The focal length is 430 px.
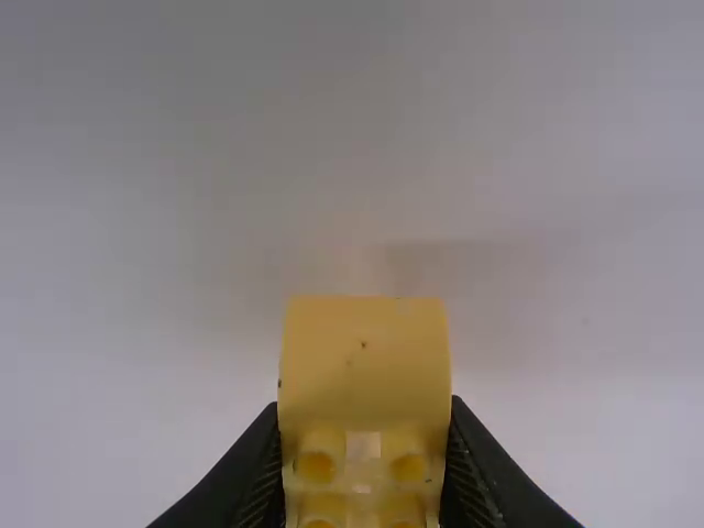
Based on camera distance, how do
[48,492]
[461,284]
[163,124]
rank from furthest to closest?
[48,492], [461,284], [163,124]

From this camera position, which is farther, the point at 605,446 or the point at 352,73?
the point at 605,446

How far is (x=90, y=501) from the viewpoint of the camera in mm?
153

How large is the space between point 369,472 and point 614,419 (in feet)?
0.412

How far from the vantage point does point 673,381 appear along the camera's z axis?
151 millimetres

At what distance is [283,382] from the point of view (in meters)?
0.079

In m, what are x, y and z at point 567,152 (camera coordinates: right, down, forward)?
(0.049, -0.028, 0.102)

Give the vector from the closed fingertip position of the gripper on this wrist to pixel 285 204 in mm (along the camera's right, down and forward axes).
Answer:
(-19, -50, 7)

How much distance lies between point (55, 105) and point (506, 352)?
133 mm

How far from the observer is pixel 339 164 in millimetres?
99

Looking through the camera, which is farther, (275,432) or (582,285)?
(582,285)

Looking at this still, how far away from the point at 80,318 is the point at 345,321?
77 millimetres

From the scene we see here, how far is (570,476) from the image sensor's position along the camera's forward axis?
17.6cm

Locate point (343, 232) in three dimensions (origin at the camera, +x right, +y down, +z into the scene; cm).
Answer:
(-0.4, -0.9, 10.8)

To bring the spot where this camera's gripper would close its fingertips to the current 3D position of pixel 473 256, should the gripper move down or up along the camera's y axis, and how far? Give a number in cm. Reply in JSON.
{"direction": "up", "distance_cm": 3.7}

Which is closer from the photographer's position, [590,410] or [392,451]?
[392,451]

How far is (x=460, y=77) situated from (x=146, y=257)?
0.278 ft

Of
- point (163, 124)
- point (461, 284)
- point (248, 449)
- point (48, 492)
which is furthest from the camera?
point (48, 492)

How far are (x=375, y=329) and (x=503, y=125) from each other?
5.5 centimetres

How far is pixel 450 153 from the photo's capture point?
10.0 centimetres

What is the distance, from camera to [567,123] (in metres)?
0.099

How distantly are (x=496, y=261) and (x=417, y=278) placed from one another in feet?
0.072

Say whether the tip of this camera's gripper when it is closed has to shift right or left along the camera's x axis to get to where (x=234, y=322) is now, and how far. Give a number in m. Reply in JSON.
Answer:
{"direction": "left", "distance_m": 0.036}

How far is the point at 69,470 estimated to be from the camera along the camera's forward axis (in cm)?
14.4

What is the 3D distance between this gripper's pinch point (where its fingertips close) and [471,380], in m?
0.058

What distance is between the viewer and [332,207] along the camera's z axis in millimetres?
104

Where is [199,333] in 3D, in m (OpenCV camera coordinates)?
(-0.045, 0.018, 0.120)
